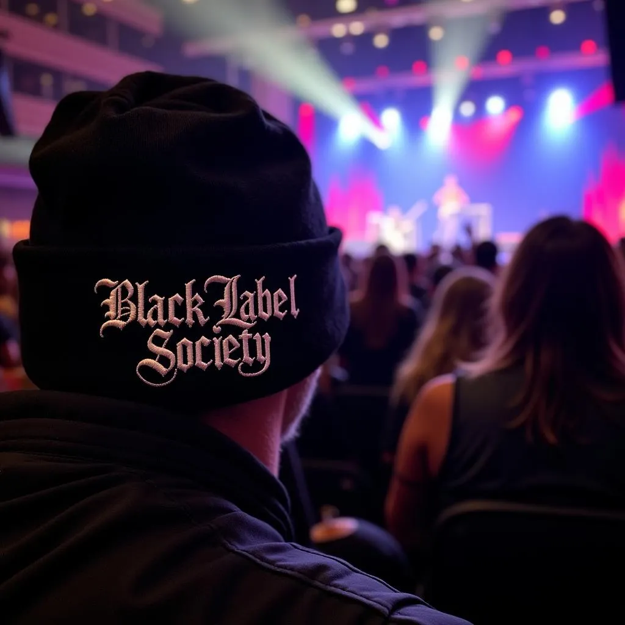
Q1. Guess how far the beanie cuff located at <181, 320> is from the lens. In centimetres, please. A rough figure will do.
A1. 63cm, roughly.

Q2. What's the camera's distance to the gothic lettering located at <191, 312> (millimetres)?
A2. 632mm or so.

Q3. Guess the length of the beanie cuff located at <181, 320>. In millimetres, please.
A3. Maybe 213mm.

